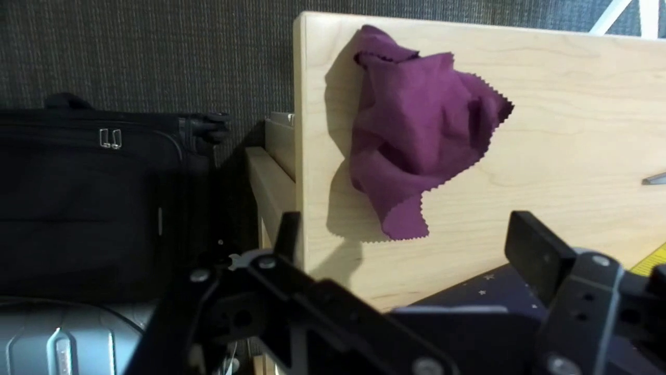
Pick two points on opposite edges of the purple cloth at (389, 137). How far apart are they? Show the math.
Real size ≈ 8.9 cm
Edge pixels: (355, 187), (449, 53)
Size in the image = sqrt((449 - 355)^2 + (187 - 53)^2) = 164 px
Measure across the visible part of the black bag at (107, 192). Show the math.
Real size ≈ 35.5 cm
Edge pixels: (99, 301), (114, 112)
Size in the image = sqrt((114 - 99)^2 + (301 - 112)^2) = 190 px
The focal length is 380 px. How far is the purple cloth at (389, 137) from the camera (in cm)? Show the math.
Distance from the camera = focal length * real size / size in the image = 380 * 8.9 / 164 = 20.6 cm
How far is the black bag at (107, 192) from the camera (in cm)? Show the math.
Distance from the camera = focal length * real size / size in the image = 380 * 35.5 / 190 = 71.0 cm
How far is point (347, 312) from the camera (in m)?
0.087
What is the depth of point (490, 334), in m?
0.089
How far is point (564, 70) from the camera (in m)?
0.269
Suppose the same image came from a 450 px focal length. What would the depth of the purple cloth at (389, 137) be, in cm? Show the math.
Distance from the camera = focal length * real size / size in the image = 450 * 8.9 / 164 = 24.4 cm
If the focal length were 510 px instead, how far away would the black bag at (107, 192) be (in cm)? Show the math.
Distance from the camera = focal length * real size / size in the image = 510 * 35.5 / 190 = 95.3 cm
